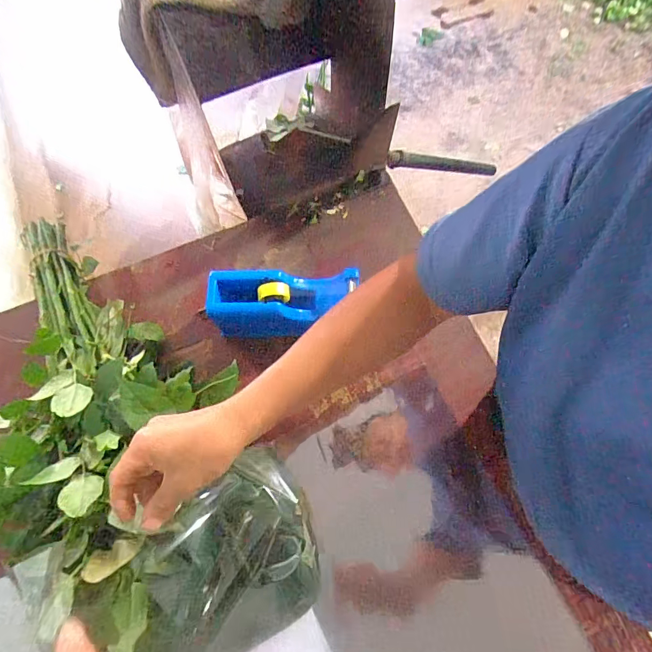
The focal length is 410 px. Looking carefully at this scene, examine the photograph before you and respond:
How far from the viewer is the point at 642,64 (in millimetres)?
1711

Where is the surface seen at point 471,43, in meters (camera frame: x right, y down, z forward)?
(0.604, -1.171, 1.680)

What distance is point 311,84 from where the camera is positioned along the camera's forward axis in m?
1.102

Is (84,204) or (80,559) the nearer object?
(80,559)

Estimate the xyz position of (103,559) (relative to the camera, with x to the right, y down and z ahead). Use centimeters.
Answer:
(-20.0, 21.0, 38.0)

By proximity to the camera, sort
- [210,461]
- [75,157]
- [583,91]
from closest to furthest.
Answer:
[210,461]
[75,157]
[583,91]

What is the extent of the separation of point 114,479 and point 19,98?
5.579 feet

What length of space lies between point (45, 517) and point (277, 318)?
0.328 meters

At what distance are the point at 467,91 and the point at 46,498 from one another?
72.81 inches

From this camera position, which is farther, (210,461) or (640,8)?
(640,8)

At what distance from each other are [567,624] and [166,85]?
0.874 m

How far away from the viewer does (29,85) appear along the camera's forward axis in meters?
1.420

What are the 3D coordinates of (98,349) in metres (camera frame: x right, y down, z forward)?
(-0.292, 0.029, 0.538)

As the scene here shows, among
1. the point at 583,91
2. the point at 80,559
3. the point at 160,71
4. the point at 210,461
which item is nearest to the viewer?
the point at 210,461

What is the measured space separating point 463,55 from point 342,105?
119.3 cm

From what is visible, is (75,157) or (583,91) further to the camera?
(583,91)

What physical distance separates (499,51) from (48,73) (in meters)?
1.667

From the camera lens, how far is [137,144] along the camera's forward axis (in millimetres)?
1370

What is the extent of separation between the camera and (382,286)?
0.390m

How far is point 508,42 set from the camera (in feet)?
5.602

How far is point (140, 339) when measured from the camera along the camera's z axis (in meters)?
0.570

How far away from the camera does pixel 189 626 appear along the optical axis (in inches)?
14.38

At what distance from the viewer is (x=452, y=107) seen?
1.610 meters
